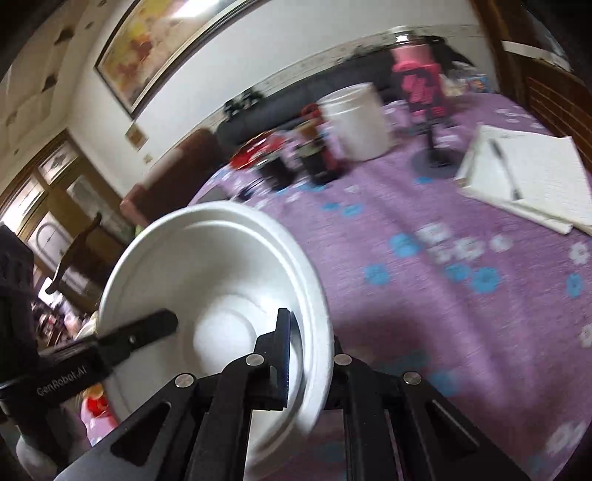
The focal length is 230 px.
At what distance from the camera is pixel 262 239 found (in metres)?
0.13

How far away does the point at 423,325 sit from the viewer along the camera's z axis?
136 mm

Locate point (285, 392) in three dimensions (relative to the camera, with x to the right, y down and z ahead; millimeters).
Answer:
(-2, 46, 66)

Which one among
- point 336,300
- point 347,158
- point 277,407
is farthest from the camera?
point 347,158

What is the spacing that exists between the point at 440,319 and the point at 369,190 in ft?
0.58

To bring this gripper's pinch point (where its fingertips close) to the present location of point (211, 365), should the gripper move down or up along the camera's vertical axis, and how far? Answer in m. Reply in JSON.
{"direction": "down", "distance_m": 0.041}

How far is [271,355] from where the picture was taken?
0.08 metres

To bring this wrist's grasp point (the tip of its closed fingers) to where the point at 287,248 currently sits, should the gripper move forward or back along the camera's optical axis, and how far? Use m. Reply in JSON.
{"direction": "back", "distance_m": 0.026}

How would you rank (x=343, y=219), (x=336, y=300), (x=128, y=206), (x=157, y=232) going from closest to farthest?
(x=157, y=232)
(x=336, y=300)
(x=343, y=219)
(x=128, y=206)

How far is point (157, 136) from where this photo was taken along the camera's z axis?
1.81 meters

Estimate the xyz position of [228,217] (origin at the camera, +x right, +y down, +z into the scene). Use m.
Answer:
(-0.038, -0.023, 0.134)

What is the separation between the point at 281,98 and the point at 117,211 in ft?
9.39

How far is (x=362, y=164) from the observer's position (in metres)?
0.30

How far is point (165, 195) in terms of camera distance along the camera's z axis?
4.337 feet

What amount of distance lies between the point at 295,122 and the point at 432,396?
146.8 centimetres

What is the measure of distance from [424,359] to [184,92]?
2.19 m

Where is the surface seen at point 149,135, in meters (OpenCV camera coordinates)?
(-1.516, -1.275, 1.817)

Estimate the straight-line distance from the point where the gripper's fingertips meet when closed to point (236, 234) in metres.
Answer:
0.06

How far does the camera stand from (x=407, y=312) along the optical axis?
0.15 metres

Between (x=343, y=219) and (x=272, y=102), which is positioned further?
(x=272, y=102)

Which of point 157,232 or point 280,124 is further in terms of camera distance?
point 280,124

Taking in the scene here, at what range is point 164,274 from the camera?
14.6 cm

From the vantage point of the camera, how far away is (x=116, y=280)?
12.2cm

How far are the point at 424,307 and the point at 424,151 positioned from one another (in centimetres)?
23.2

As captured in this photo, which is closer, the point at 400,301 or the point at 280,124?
the point at 400,301

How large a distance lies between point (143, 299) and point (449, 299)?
223mm

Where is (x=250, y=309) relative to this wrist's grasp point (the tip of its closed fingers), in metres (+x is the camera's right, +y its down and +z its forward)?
(-0.029, -0.001, 0.017)
